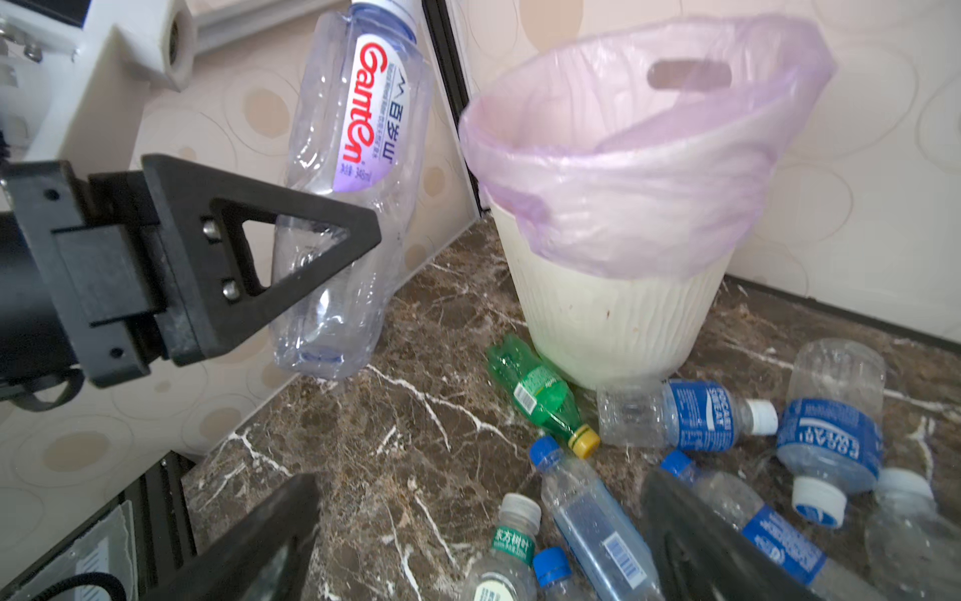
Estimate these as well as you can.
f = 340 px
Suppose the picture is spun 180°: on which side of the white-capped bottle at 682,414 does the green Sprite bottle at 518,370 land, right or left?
right
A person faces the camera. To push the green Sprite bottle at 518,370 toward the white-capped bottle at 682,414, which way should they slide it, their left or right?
left
